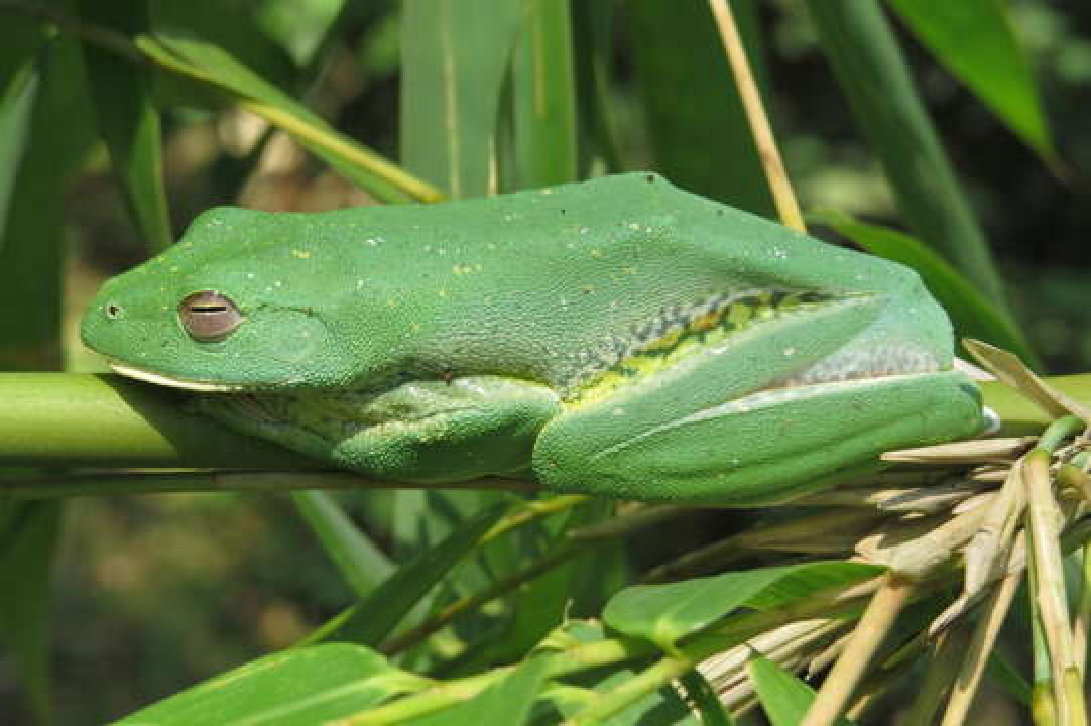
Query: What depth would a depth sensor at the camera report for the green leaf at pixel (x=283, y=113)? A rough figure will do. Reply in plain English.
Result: The green leaf at pixel (x=283, y=113) is at a depth of 24 cm.
